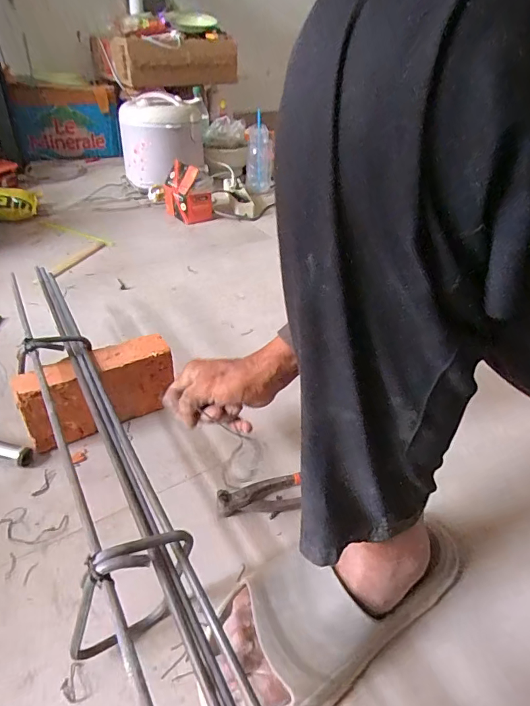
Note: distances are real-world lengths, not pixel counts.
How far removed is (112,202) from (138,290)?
54.4 cm

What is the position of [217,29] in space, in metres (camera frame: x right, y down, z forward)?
(-0.189, -1.279, 1.682)

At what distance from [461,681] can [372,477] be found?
0.265 meters

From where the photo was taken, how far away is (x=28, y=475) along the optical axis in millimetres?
509

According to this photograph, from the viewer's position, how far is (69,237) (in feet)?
3.424

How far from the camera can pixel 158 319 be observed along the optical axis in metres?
0.791

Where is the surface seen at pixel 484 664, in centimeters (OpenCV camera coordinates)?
(19.6, 27.8, 38.0)

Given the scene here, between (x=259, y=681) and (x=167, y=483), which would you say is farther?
(x=167, y=483)

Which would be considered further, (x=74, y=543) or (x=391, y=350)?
(x=74, y=543)

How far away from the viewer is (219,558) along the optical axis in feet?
1.457

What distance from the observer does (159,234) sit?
1.141 meters

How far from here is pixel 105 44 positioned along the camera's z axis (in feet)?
4.950

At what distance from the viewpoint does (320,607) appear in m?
0.346

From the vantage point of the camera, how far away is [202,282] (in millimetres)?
934

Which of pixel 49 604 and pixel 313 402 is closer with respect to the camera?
pixel 313 402

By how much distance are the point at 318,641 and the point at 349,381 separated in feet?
0.833

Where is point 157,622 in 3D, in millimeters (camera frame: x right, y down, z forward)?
(-99, 248, 392)

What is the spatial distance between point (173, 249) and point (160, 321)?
0.341m

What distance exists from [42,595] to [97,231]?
90.1cm

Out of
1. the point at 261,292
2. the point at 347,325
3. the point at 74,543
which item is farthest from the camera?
the point at 261,292

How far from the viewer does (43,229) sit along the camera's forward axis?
1066 mm

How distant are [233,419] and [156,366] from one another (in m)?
0.147

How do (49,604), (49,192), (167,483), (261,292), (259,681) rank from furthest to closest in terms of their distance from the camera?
1. (49,192)
2. (261,292)
3. (167,483)
4. (49,604)
5. (259,681)
